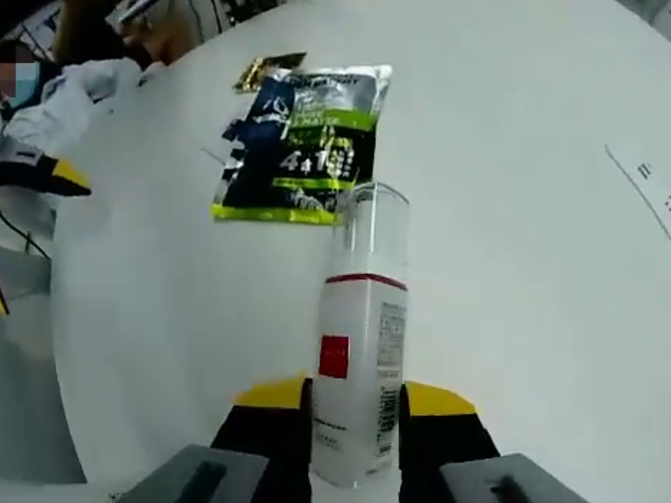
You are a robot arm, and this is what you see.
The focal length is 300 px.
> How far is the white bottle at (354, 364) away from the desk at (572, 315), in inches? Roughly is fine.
About 6 inches.
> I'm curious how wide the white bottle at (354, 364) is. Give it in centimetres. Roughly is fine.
It measures about 3 centimetres.
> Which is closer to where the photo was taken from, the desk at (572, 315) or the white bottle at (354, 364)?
the white bottle
